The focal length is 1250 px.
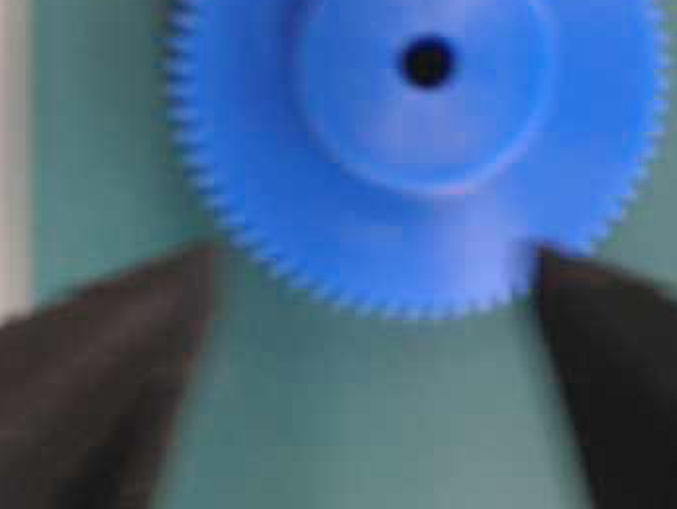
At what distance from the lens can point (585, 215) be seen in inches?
9.52

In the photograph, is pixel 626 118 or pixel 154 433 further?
pixel 626 118

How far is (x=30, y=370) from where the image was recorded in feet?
0.371

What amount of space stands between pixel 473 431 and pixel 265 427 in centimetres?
4.3

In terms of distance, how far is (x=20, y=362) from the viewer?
0.115 metres

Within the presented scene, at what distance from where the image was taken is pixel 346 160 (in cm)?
23.6

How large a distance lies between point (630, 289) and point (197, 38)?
0.135 meters

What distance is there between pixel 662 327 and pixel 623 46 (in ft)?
0.431

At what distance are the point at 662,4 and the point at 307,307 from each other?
3.98 inches

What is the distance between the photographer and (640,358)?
120mm

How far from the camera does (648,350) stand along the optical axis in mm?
118

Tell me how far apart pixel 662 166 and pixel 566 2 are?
44 millimetres

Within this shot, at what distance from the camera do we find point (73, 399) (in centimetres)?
11.4

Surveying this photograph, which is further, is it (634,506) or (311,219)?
(311,219)

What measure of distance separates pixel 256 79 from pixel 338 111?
18 mm

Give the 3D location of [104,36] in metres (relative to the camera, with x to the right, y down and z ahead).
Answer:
(-0.050, -0.046, 0.268)

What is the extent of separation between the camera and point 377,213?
0.241 meters

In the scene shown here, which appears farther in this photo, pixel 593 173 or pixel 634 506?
pixel 593 173

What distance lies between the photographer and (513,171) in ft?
0.786

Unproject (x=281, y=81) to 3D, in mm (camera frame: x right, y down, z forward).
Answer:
(-11, -33, 241)

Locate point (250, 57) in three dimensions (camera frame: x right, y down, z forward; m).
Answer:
(-0.017, -0.038, 0.242)
